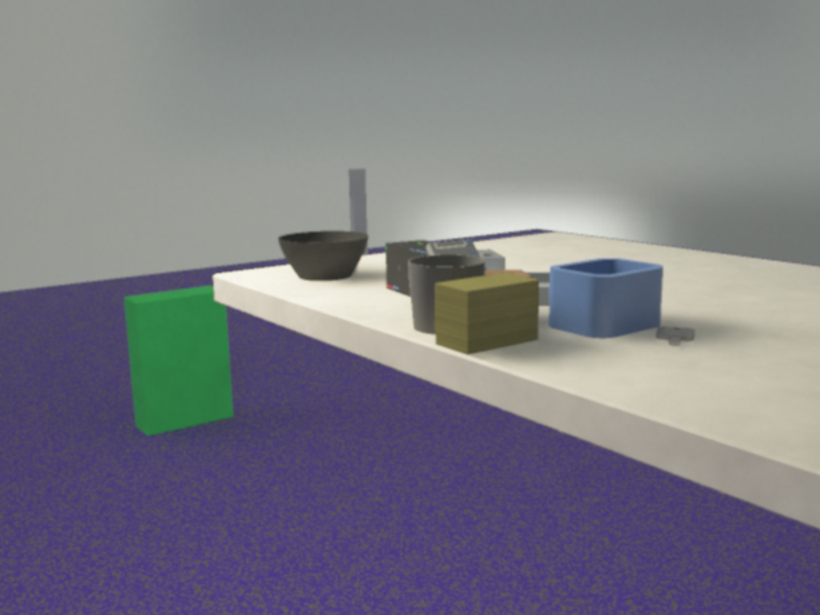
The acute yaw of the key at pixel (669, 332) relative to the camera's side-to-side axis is 70 degrees.
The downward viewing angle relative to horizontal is 12 degrees.
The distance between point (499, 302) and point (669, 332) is 13.4 cm.
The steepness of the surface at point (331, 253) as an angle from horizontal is 70 degrees.
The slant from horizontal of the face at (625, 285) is 90 degrees.
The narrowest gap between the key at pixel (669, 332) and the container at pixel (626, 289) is 0.9 cm.
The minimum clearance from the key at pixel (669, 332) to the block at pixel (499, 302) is 8.7 cm.
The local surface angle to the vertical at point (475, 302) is 0 degrees.
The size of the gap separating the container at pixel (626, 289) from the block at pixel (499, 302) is 3.3 cm.
